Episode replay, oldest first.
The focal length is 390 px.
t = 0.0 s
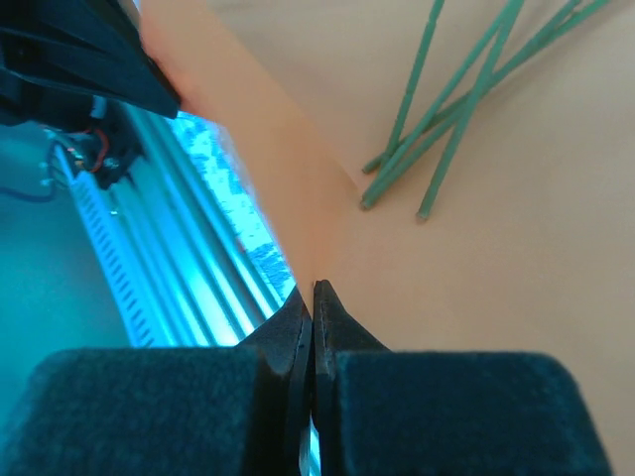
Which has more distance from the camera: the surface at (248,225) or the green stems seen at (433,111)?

Between the green stems seen at (433,111) and the surface at (248,225), the one lying at greater depth is the surface at (248,225).

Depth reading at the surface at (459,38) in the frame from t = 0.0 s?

Relative to the camera, the surface at (459,38) in the frame from t = 0.0 s sits at a depth of 246 millimeters.

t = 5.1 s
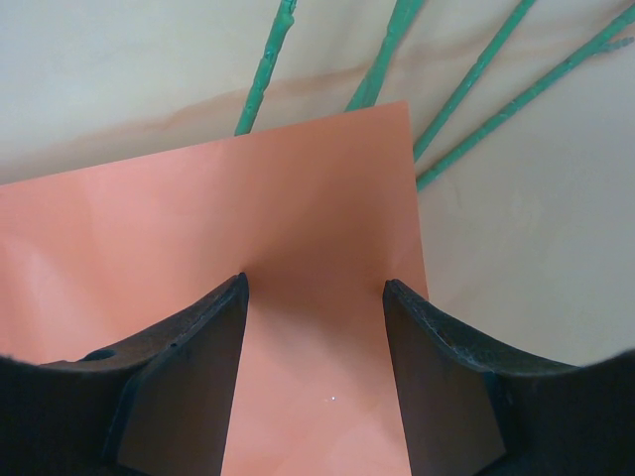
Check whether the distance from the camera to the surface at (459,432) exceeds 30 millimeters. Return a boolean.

true

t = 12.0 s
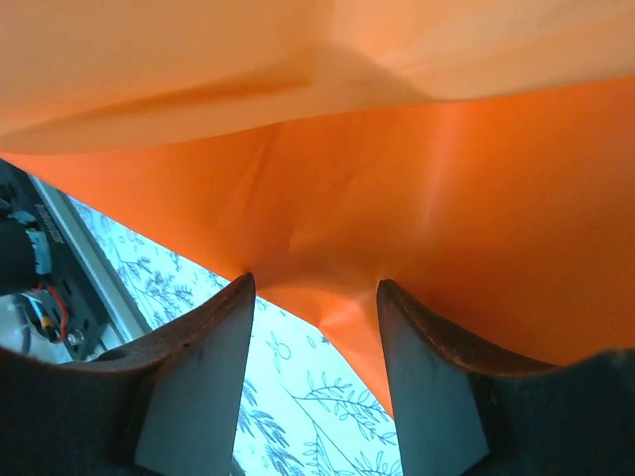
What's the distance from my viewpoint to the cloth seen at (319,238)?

The distance between the camera and the cloth seen at (319,238) comes out to 149 millimeters.

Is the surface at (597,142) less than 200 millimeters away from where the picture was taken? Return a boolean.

true

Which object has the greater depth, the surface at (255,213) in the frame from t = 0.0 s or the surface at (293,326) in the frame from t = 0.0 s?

Measured from the camera, the farther of the surface at (255,213) in the frame from t = 0.0 s and the surface at (293,326) in the frame from t = 0.0 s is the surface at (255,213) in the frame from t = 0.0 s.

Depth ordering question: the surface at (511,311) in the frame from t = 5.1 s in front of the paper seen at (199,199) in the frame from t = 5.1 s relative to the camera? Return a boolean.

false

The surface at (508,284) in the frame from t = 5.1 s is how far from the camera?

The camera is separated from the surface at (508,284) in the frame from t = 5.1 s by 179 millimeters.

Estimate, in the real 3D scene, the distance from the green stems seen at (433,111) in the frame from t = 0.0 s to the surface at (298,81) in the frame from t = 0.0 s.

The distance of the green stems seen at (433,111) in the frame from t = 0.0 s from the surface at (298,81) in the frame from t = 0.0 s is about 115 millimeters.

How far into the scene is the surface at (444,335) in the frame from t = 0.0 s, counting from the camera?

The surface at (444,335) in the frame from t = 0.0 s lies at roughly 236 millimeters from the camera.

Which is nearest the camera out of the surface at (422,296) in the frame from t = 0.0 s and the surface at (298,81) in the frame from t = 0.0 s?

Between the surface at (422,296) in the frame from t = 0.0 s and the surface at (298,81) in the frame from t = 0.0 s, the one closer to the camera is the surface at (422,296) in the frame from t = 0.0 s.

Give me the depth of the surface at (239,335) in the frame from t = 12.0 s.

The distance between the lens and the surface at (239,335) in the frame from t = 12.0 s is 123 millimeters.

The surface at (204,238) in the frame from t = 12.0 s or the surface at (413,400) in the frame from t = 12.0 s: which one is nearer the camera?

Of the surface at (204,238) in the frame from t = 12.0 s and the surface at (413,400) in the frame from t = 12.0 s, the one in front from the camera's view is the surface at (413,400) in the frame from t = 12.0 s.

